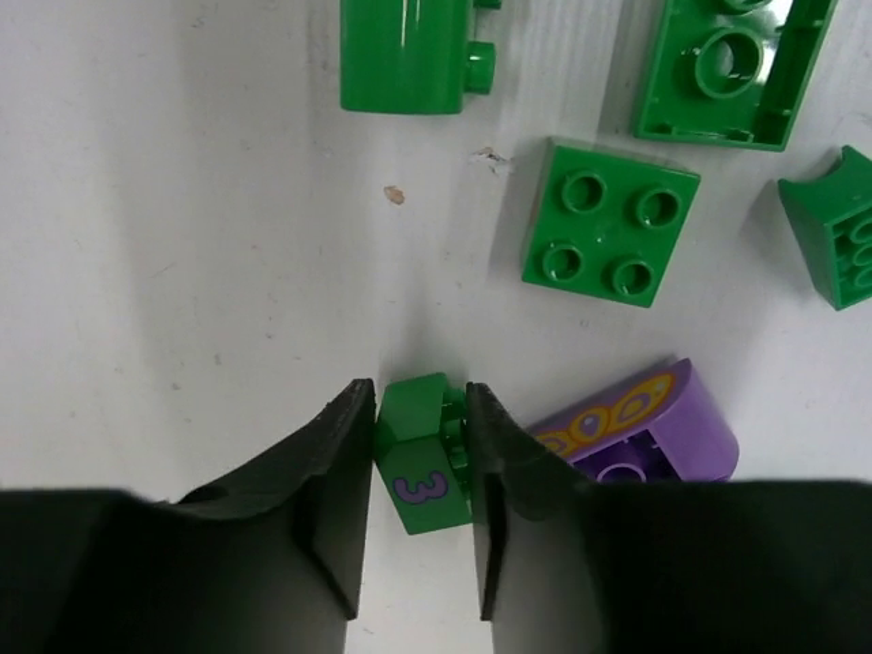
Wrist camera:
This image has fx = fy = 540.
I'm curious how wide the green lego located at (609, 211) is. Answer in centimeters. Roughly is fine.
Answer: Close to 3cm.
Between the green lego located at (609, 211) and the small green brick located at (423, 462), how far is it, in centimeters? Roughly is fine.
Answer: Straight line: 7cm.
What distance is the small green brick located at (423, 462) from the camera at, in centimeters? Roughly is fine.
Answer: Maybe 14cm.
